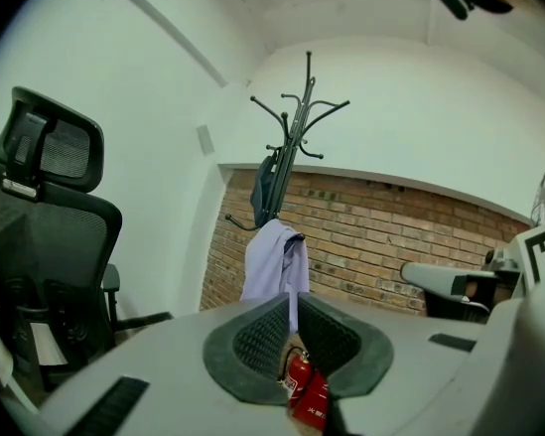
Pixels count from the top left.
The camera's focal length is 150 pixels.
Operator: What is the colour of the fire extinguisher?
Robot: The fire extinguisher is red.
Operator: Please estimate how far the spot at pixel column 184, row 242 lies from the coat rack at column 302, row 119. Tell me briefly.
Robot: Around 44.5 inches, point to point.
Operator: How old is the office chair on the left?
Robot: The age of the office chair cannot be determined from the photo.
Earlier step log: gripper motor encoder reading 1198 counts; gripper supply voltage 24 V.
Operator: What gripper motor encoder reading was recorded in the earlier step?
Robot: 1198 counts
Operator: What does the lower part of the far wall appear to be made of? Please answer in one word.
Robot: Brick
